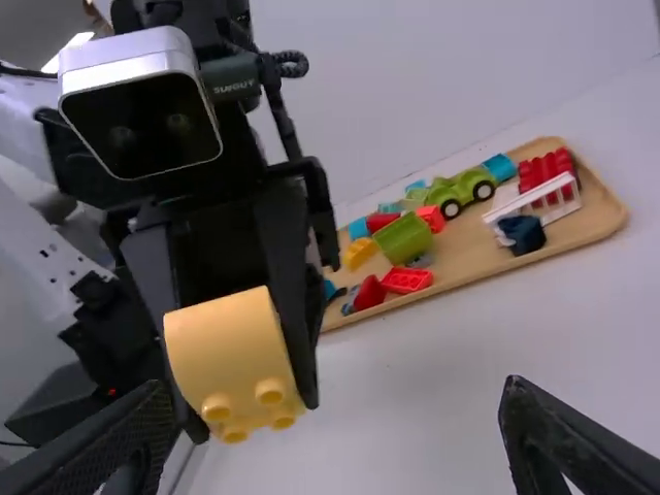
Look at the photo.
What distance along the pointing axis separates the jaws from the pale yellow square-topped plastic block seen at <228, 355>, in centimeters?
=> ~2.3 cm
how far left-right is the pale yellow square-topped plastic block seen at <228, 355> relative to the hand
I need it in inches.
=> left 1.2 in
